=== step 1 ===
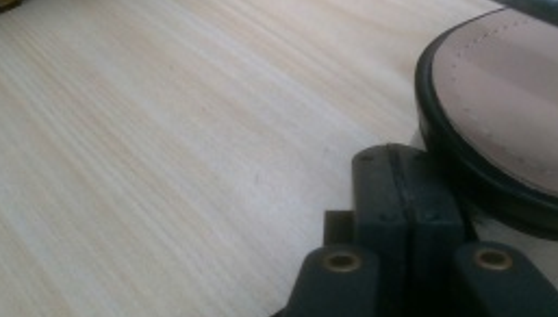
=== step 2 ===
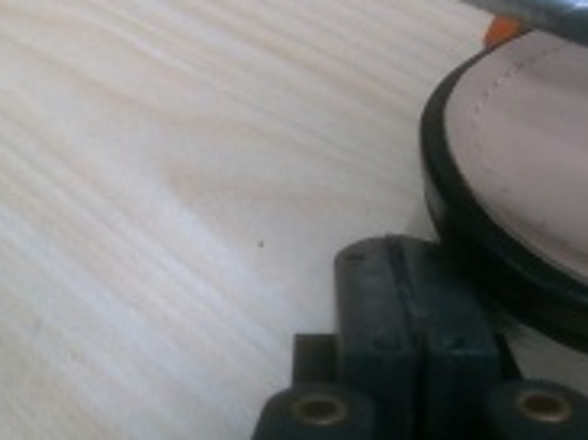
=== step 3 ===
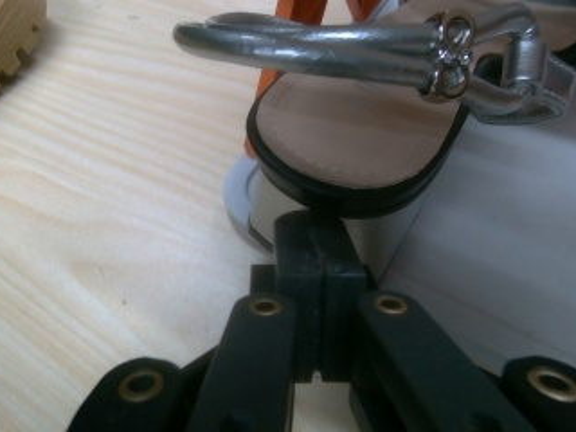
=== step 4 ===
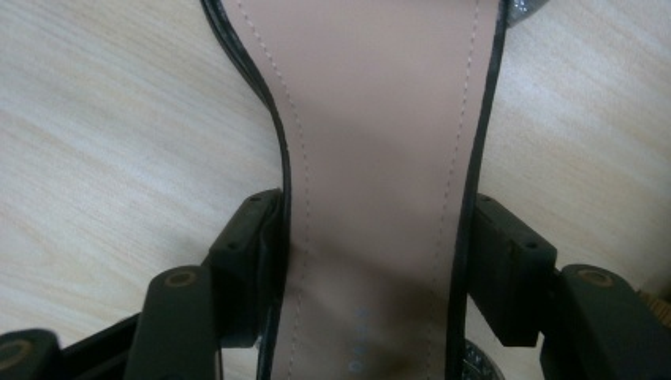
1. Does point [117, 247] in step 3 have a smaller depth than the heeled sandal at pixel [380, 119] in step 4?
No.
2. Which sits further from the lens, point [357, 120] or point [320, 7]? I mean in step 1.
Point [320, 7].
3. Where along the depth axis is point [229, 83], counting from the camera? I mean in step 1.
18.2 centimetres.
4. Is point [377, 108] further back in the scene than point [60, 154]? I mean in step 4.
No.
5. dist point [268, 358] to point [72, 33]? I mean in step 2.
11.9 centimetres.
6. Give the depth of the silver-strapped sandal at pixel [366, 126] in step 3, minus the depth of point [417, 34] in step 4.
2.1 centimetres.
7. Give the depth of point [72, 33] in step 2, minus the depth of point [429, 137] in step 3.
11.4 centimetres.
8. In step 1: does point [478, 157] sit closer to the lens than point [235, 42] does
Yes.
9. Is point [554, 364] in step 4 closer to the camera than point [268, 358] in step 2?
Yes.
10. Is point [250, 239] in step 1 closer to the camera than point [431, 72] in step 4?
No.
